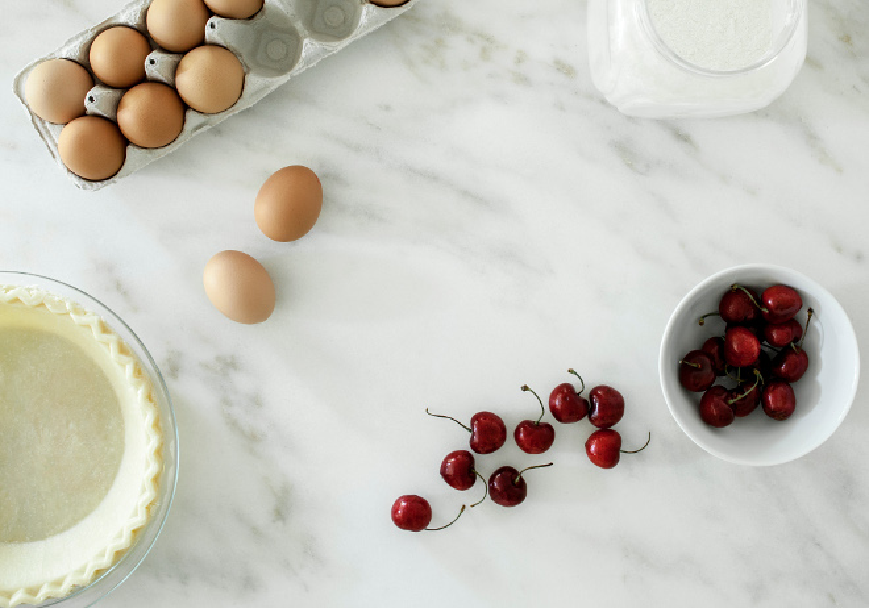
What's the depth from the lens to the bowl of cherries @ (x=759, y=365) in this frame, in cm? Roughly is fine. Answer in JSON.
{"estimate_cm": 75}
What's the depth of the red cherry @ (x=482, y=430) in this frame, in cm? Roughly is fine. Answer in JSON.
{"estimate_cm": 75}
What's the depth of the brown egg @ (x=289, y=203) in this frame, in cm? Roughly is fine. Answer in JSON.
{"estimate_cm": 73}
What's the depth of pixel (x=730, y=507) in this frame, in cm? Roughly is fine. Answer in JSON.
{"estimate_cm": 77}
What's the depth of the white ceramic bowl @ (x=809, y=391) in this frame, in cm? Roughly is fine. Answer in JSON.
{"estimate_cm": 73}
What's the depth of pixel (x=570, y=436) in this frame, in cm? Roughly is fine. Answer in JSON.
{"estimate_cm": 77}
